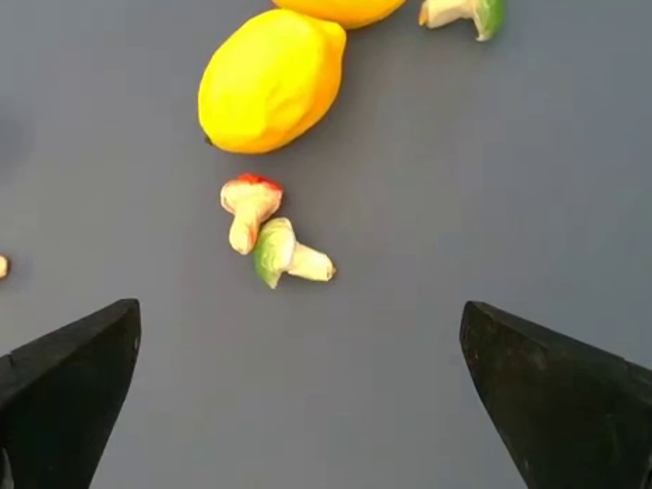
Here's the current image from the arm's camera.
Question: Quick one: is the lemon at pixel x=270, y=83 under 10cm wide? Return a boolean.
Answer: True

